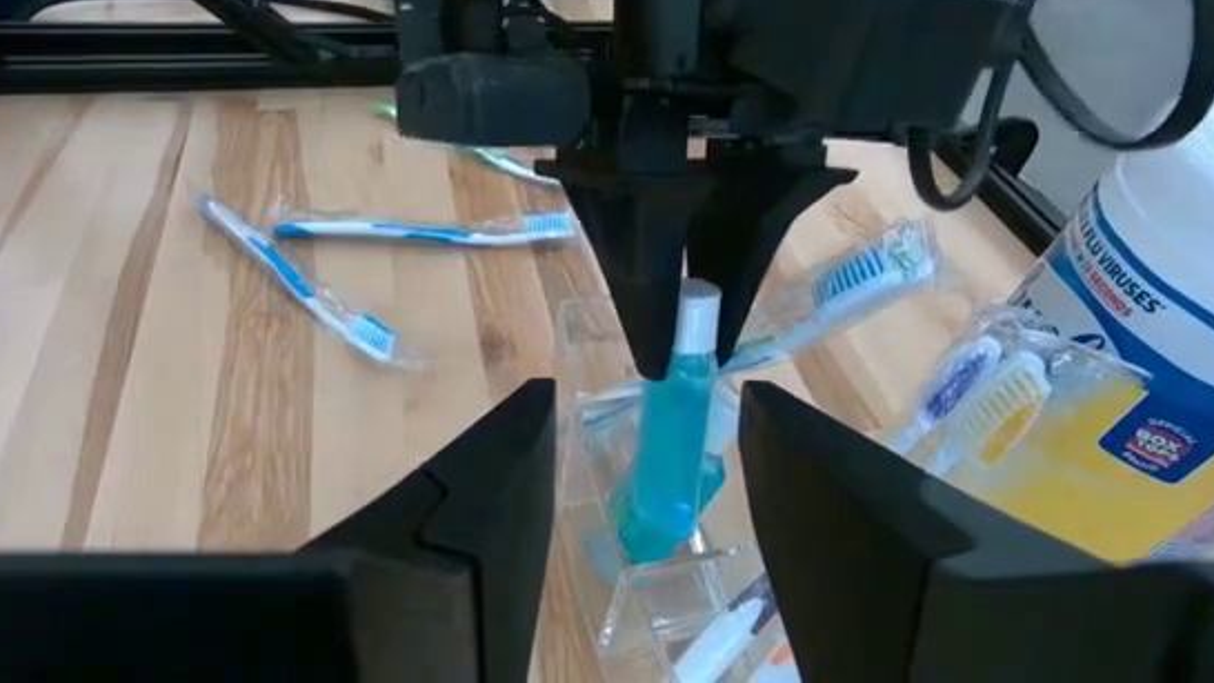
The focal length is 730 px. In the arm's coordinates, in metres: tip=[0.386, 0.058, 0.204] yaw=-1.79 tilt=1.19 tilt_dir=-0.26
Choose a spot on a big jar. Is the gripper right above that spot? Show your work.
Big jar: pixel (1183, 361)
Spot straight below the gripper: below the picture
Error right in the picture ≈ 0.172 m
Error up in the picture ≈ 0.072 m
Picture right, in the arm's axes = (cos(yaw), sin(yaw)) = (cos(-1.79), sin(-1.79)) = (-0.217, -0.976)
Picture up, in the arm's axes = (-sin(yaw), cos(yaw)) = (0.976, -0.217)
Move = error right × picture right + error up × picture up = 0.172 × (-0.217, -0.976) + 0.072 × (0.976, -0.217) = (0.033, -0.183) m
New position = tip + move = (0.386, 0.058) + (0.033, -0.183) = (0.419, -0.125) m
Distance to move = √(0.033² + (-0.183)²) = 0.186 m
Lined up (within 0.02 m)? 0.186 ≥ 0.02, so no
